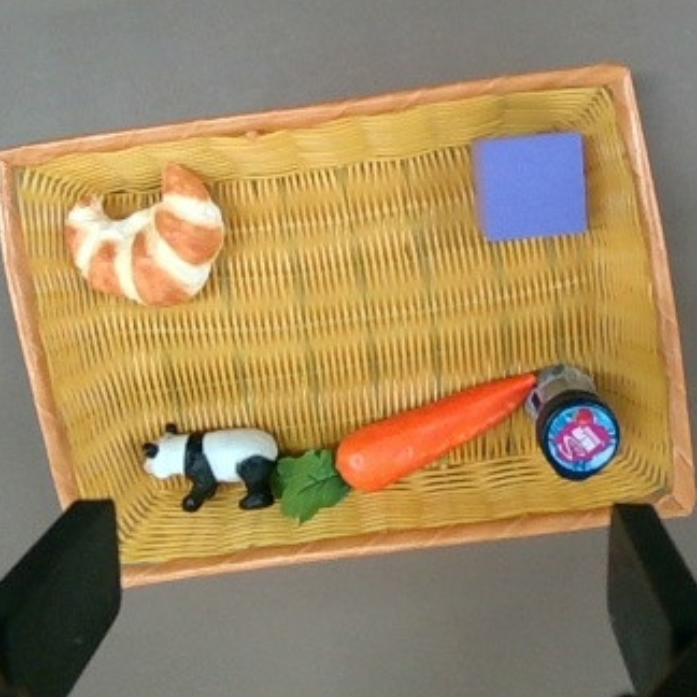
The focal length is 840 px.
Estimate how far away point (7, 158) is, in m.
0.50
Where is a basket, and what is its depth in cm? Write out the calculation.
Position in the image: (358, 302)
Edge pixels: (29, 375), (670, 284)
Size in pixels = sqrt((670 - 29)^2 + (375 - 284)^2) = 647 px
Physical size ≈ 39.7 cm
Distance from the camera = focal length * physical size / size in pixels = 840 * 39.7 / 647 = 51.5 cm
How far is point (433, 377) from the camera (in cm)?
56.9
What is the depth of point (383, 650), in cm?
59.3
